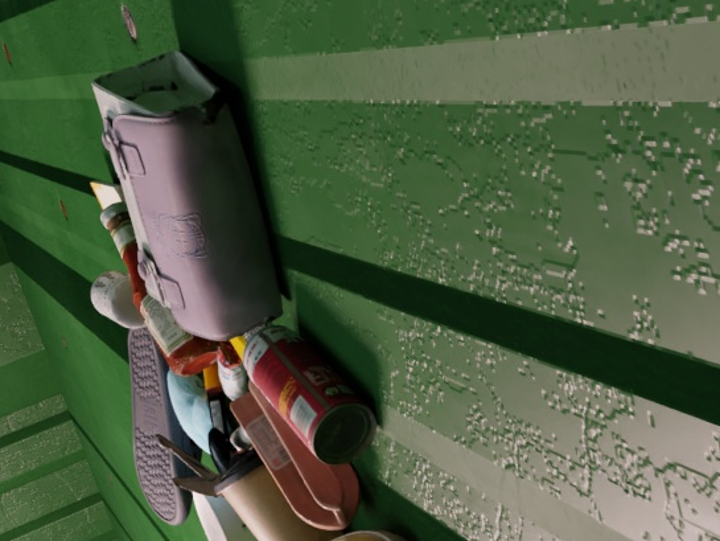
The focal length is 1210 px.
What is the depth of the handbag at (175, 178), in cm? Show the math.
Opposite edges: (147, 59), (231, 337)
True size across the view ≈ 23.3 cm
Size in the image = √((231 − 147)² + (337 − 59)²) = 290 px
Distance from the camera = focal length × true size / size in the image = 1210 × 23.3 / 290 = 97.2 cm
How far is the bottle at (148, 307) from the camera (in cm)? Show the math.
Opposite edges: (93, 184), (215, 362)
True size across the view ≈ 22.8 cm
Size in the image = √((215 − 93)² + (362 − 184)²) = 216 px
Distance from the camera = focal length × true size / size in the image = 1210 × 22.8 / 216 = 127.7 cm
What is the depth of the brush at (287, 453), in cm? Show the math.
Opposite edges: (230, 405), (359, 504)
True size across the view ≈ 13.3 cm
Size in the image = √((359 − 230)² + (504 − 405)²) = 163 px
Distance from the camera = focal length × true size / size in the image = 1210 × 13.3 / 163 = 98.7 cm
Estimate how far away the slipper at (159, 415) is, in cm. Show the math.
Opposite edges: (150, 336), (167, 523)
True size across the view ≈ 22.9 cm
Size in the image = √((167 − 150)² + (523 − 336)²) = 188 px
Distance from the camera = focal length × true size / size in the image = 1210 × 22.9 / 188 = 147.4 cm
